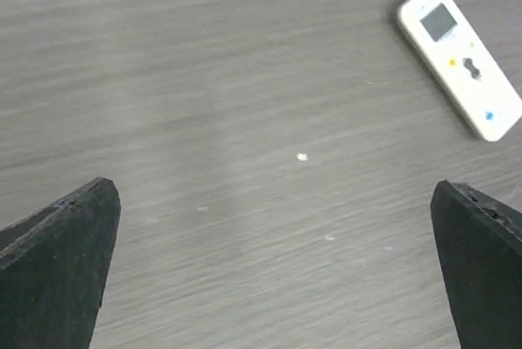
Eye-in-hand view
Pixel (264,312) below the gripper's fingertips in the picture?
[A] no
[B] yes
B
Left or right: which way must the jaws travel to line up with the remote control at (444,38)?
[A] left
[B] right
B
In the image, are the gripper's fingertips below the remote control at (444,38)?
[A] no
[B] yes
B
